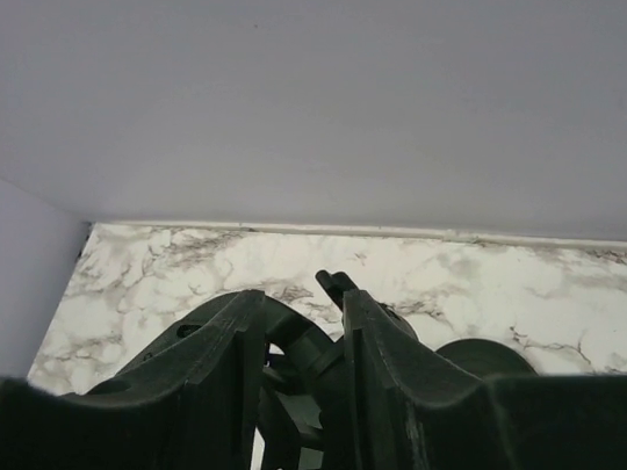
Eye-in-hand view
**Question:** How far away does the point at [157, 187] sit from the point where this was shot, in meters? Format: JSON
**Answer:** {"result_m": 0.571}

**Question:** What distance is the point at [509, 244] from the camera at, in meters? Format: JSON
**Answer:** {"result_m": 0.427}

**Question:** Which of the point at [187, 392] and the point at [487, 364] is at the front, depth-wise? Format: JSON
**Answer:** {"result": "point at [187, 392]"}

